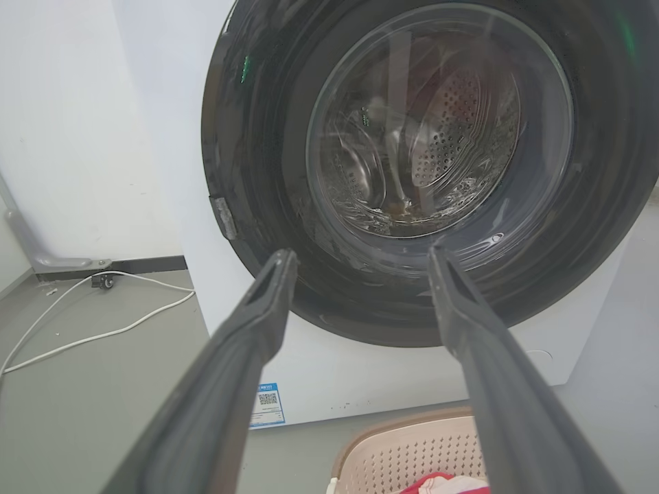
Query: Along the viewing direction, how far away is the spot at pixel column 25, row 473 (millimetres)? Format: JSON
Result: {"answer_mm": 630}
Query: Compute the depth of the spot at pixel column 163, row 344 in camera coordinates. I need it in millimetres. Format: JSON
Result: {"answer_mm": 882}
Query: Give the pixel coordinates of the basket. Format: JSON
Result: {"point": [405, 450]}
